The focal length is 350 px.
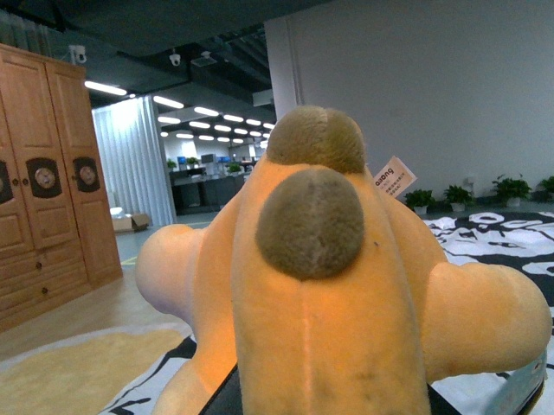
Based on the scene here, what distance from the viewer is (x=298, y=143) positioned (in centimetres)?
8.3

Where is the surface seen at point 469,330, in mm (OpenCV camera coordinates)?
(60, 38, 107)

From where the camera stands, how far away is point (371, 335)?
0.07 metres

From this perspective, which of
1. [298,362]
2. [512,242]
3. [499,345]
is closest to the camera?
[298,362]

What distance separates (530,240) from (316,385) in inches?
45.71

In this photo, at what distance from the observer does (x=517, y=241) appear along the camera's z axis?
0.99m

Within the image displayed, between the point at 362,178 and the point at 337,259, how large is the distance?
2.9 centimetres

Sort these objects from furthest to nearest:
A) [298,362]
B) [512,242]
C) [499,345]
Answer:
[512,242] > [499,345] > [298,362]

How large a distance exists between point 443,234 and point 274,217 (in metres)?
1.22

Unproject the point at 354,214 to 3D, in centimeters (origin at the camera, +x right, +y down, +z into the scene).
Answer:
(1.6, 0.1, 7.2)

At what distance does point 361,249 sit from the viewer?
7.2cm

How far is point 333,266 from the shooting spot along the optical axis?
0.219 ft

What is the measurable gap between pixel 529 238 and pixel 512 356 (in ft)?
3.67

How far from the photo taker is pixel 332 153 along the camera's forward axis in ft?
0.27

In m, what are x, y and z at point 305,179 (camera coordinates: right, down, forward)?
(0.006, -0.007, 0.074)

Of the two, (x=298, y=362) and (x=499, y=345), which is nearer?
(x=298, y=362)

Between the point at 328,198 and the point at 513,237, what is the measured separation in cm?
119.5

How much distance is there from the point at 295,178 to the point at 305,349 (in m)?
0.04

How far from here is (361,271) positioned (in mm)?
70

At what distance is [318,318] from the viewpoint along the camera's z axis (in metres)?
0.07

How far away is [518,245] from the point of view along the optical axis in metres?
0.95

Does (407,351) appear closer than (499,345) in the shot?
Yes
